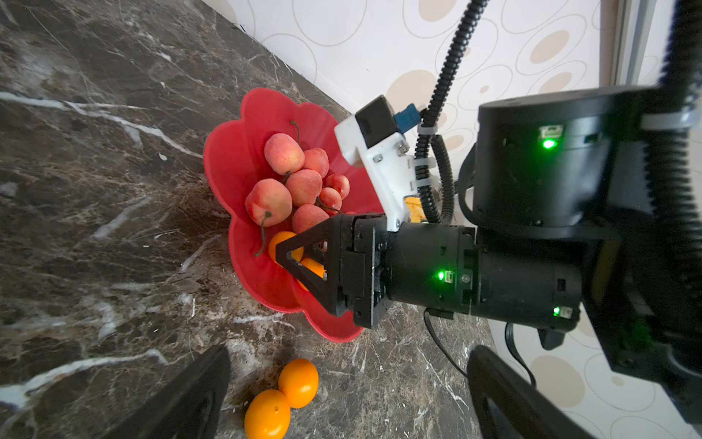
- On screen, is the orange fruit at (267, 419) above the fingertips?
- No.
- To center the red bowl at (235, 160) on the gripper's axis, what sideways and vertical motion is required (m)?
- Left by 0.100 m, up by 0.032 m.
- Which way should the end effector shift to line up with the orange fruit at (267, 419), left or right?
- Left.
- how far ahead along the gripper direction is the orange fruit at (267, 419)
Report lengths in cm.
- 3.2 cm.
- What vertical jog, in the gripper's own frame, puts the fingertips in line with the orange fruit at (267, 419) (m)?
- Down by 0.107 m.
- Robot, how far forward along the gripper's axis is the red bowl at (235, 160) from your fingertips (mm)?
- 156 mm.
